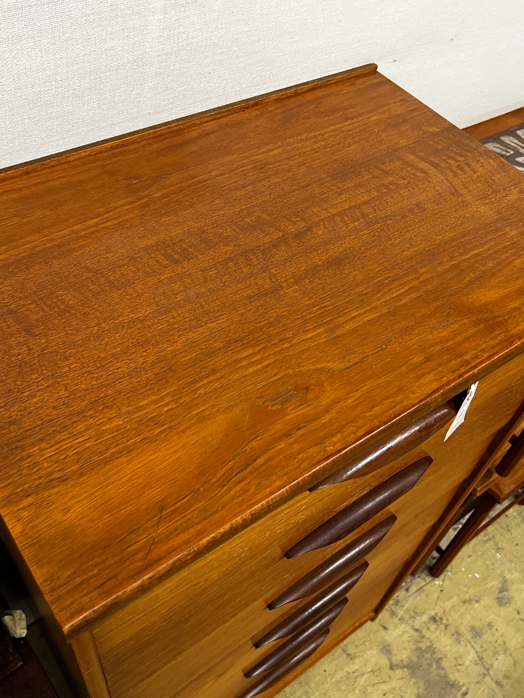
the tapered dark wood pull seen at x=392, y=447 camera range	94 cm
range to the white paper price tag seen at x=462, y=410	103 cm
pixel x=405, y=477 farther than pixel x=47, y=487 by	25 cm
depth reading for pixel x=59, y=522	80 cm
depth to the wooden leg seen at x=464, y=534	170 cm
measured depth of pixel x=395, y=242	105 cm
